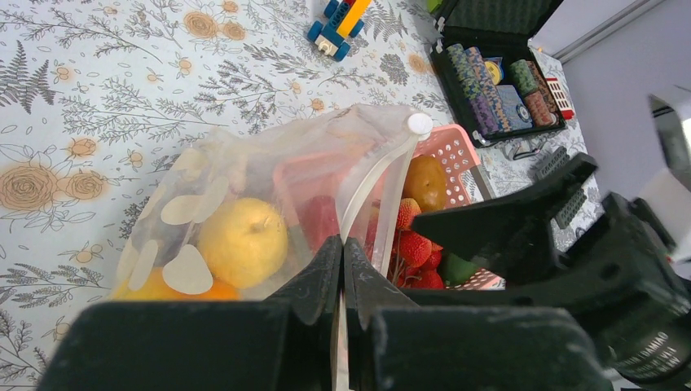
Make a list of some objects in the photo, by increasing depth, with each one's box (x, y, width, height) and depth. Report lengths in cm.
yellow fruit: [197, 198, 91, 91], 26.6 cm
colorful toy car: [307, 0, 65, 61], 46.7 cm
brown fruit: [403, 156, 44, 56], 46.9 cm
pink plastic basket: [274, 125, 228, 164], 50.2 cm
poker chip: [509, 59, 30, 37], 70.7 cm
poker chip: [526, 61, 32, 52], 72.3 cm

